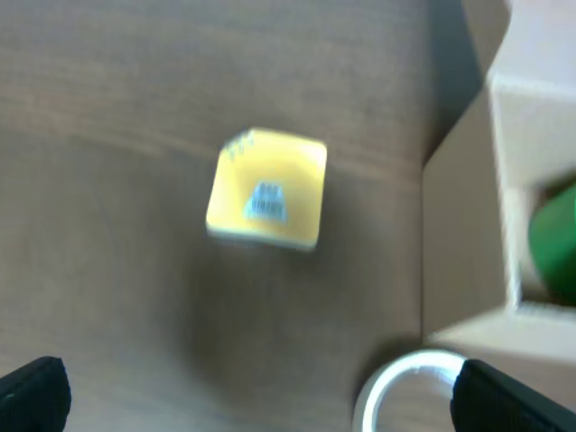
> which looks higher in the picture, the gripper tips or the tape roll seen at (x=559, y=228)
In the picture, the tape roll seen at (x=559, y=228) appears higher than the gripper tips.
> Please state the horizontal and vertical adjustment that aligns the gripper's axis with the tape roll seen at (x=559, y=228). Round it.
The gripper should go 0.20m to the right and 0.04m down.
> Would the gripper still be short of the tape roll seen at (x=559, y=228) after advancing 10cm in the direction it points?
yes
